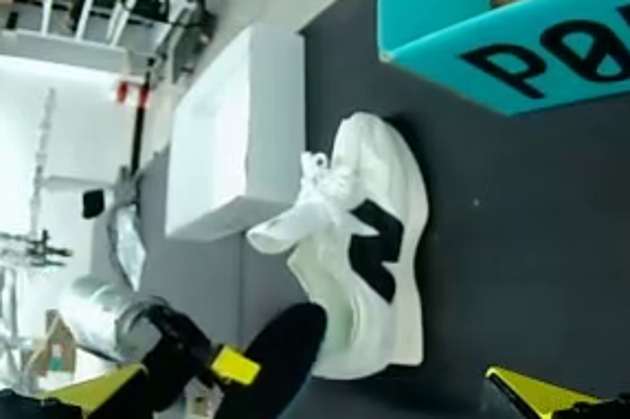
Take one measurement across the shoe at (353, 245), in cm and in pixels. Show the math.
Actual size ~ 25.0 cm
Edge pixels: (309, 153), (411, 363)
Apparent size = sqrt((411 - 309)**2 + (363 - 153)**2) = 233 px
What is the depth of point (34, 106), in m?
4.173
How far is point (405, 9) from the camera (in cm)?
33.8
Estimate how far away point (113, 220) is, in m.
1.647
